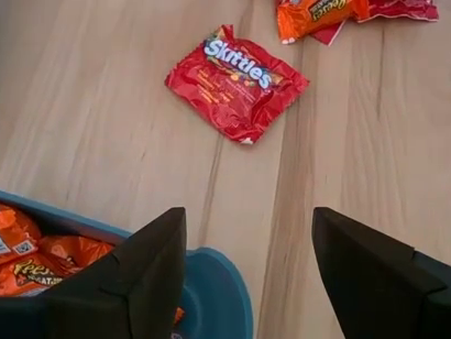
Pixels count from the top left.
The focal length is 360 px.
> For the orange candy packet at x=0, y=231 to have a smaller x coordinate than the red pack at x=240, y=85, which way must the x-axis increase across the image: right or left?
right
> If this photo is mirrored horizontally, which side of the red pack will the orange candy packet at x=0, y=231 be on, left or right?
right
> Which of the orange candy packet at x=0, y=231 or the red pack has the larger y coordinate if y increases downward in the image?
the orange candy packet
